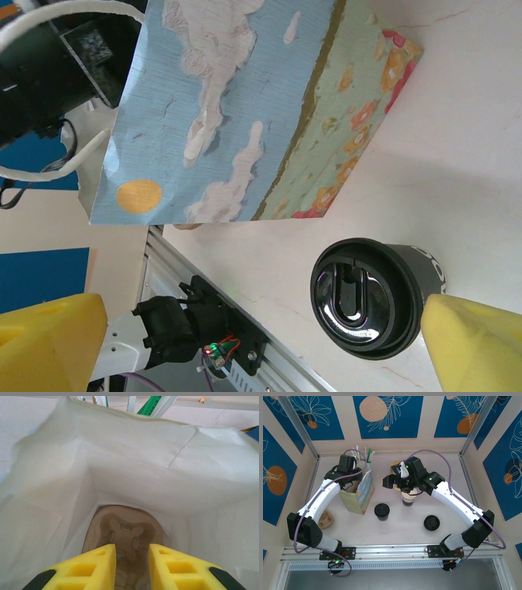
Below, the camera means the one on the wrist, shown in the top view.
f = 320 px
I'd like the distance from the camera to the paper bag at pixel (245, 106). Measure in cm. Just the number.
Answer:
22.2
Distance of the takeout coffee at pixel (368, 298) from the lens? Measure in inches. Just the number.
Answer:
8.8
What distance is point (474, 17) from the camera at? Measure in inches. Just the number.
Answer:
11.3
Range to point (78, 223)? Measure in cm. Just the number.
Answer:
63.6
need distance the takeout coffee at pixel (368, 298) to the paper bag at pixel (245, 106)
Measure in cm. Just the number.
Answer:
15.9
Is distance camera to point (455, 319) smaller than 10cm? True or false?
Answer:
True.
